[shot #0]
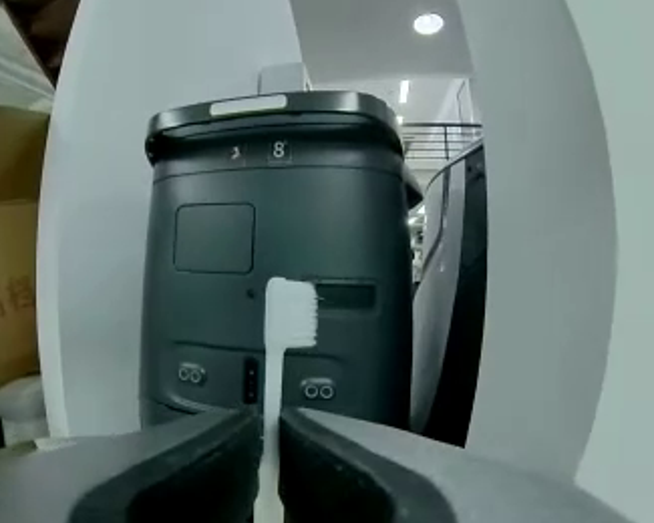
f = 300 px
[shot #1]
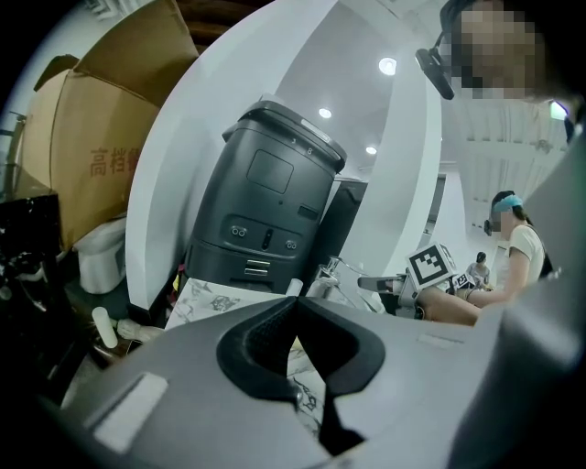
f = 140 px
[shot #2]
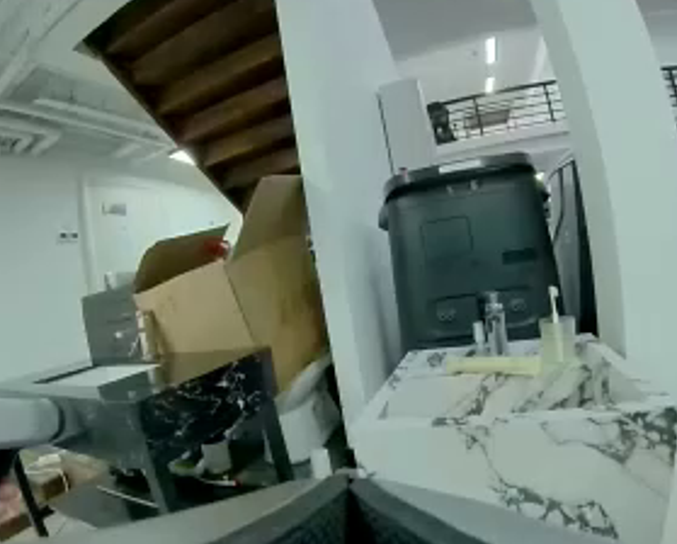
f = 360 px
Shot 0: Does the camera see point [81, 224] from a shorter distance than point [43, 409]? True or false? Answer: true
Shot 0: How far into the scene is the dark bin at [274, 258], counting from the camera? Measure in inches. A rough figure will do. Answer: 19
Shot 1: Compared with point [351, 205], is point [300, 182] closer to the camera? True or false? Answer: true
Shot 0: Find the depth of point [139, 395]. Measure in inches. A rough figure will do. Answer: 21
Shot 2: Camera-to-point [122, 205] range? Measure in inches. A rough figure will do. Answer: 134
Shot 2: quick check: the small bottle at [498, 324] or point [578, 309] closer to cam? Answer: small bottle at [498, 324]
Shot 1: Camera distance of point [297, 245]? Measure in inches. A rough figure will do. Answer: 24
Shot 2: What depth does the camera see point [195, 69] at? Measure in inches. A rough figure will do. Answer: 85
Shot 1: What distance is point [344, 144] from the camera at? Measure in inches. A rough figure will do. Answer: 191
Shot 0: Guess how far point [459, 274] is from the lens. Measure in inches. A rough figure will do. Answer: 28
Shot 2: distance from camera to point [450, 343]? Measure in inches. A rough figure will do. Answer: 45
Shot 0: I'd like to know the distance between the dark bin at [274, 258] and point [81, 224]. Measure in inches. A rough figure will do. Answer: 18
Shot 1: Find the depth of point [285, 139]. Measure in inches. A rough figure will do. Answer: 18
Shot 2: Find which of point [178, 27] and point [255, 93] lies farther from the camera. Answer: point [255, 93]
